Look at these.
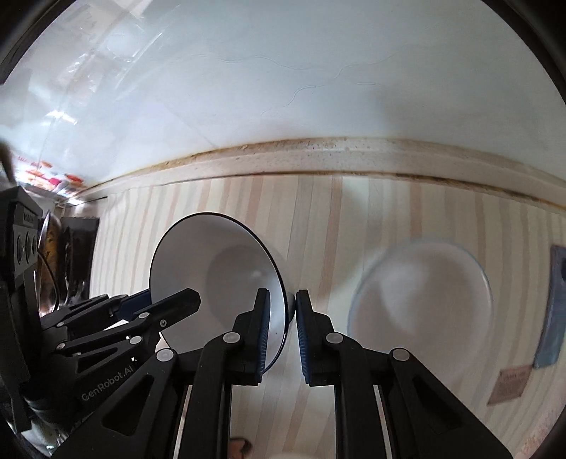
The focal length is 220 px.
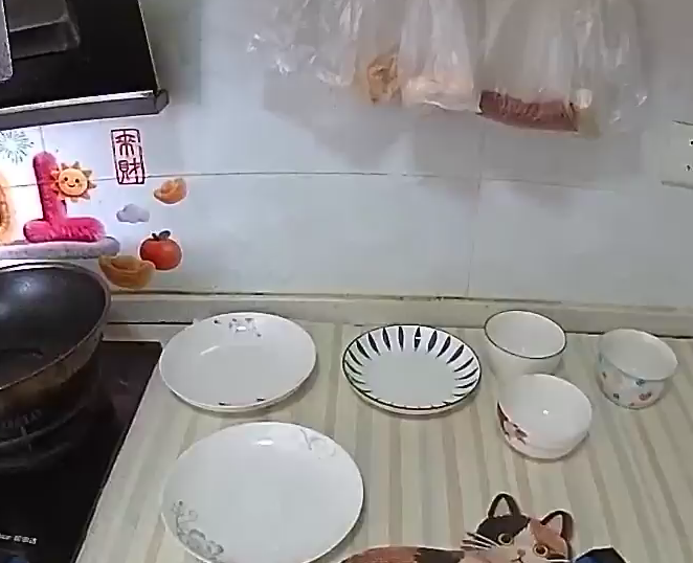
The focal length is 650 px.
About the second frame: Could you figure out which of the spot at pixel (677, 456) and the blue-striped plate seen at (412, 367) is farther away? My answer is the blue-striped plate seen at (412, 367).
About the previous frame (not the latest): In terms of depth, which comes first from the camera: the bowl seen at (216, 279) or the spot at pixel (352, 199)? The bowl seen at (216, 279) is closer.
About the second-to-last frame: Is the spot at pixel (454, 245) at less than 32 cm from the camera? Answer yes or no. yes
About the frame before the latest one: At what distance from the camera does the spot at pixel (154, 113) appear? Somewhere near 16.0 cm.
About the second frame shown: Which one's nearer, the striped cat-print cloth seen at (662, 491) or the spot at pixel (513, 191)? That would be the striped cat-print cloth seen at (662, 491).
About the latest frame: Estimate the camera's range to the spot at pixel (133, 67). It's about 64.2 cm away.
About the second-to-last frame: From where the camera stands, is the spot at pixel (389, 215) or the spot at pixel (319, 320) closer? The spot at pixel (319, 320).
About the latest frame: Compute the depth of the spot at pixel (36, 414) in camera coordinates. Close to 61.3 cm.
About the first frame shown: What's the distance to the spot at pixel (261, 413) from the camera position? Depth: 19.1 cm.
